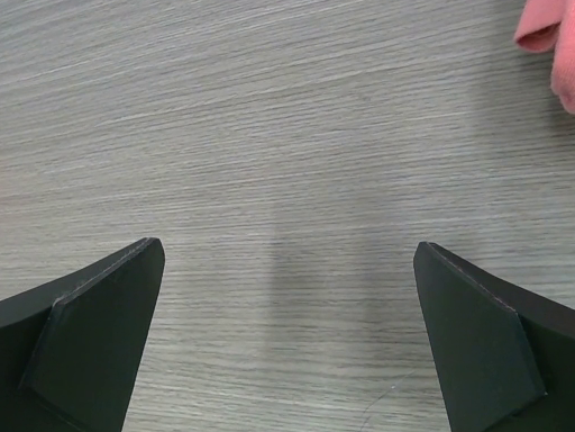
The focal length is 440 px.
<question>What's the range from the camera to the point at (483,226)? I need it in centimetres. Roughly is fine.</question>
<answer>I'd say 20 centimetres.</answer>
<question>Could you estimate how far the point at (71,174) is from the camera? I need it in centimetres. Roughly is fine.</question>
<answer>30 centimetres from the camera.</answer>
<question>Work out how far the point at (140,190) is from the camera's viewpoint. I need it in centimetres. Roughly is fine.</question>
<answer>I'd say 28 centimetres.</answer>
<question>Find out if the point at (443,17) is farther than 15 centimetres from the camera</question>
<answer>yes</answer>
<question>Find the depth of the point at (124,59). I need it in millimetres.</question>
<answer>Its depth is about 304 millimetres.</answer>
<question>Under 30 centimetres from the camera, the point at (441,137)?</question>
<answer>yes</answer>
